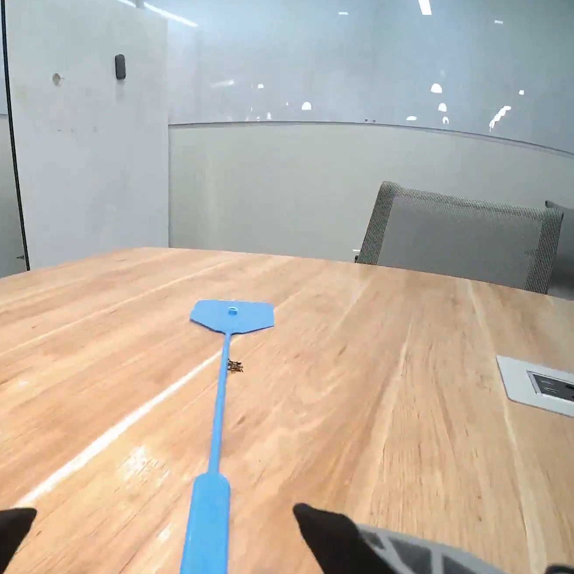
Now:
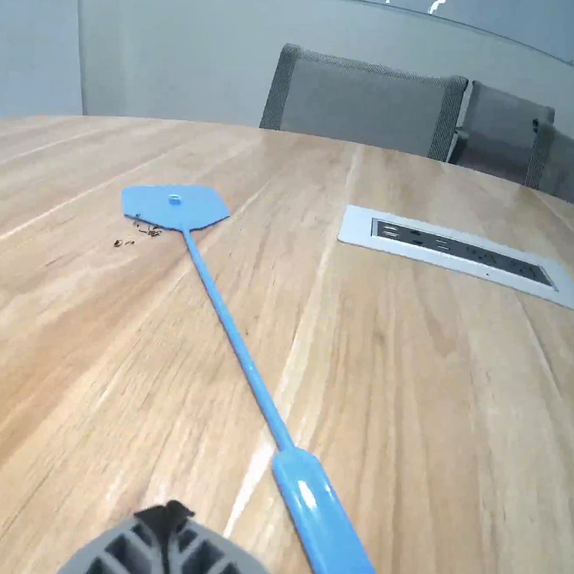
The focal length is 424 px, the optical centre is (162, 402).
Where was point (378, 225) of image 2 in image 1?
[536, 379]
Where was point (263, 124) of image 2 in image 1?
[360, 257]
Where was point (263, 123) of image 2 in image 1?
[360, 257]
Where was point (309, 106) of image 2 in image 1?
[407, 241]
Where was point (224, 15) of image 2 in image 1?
[302, 149]
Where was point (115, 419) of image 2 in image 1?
out of view
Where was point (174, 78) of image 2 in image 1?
[253, 209]
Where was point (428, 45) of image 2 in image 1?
[500, 168]
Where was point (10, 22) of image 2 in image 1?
[108, 153]
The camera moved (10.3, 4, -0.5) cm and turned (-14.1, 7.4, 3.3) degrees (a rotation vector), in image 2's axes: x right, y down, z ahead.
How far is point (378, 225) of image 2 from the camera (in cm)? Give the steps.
Same point in image 1: (536, 379)
Lens distortion: too large to triangulate
Depth ~ 41.5 cm
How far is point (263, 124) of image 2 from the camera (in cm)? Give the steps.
Same point in image 1: (360, 257)
Lens distortion: too large to triangulate
Depth ~ 102.0 cm
